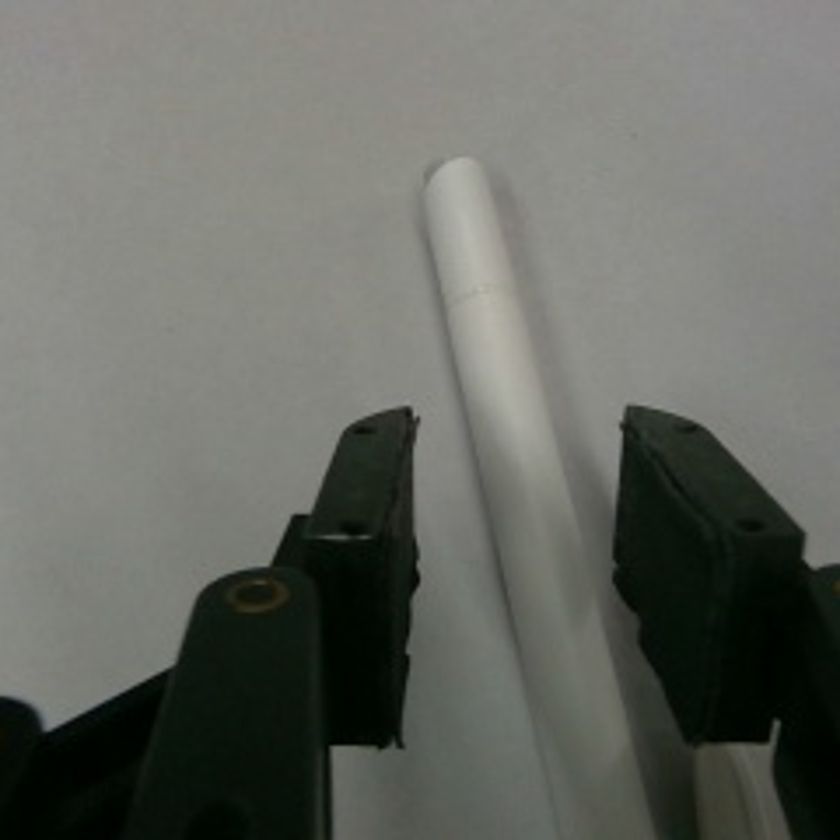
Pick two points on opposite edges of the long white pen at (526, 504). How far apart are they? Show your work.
Physical size ≈ 1.2 cm
Endpoints: (489, 513), (568, 495)
Apparent size = sqrt((568 - 489)^2 + (513 - 495)^2) = 81 px
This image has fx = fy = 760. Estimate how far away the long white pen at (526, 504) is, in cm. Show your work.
Depth = focal length * physical size / apparent size = 760 * 1.2 / 81 = 11.3 cm
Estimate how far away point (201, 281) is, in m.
0.143
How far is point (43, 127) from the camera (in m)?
0.158
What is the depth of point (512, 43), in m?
0.155
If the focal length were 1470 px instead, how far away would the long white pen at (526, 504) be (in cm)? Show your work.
Depth = focal length * physical size / apparent size = 1470 * 1.2 / 81 = 21.8 cm
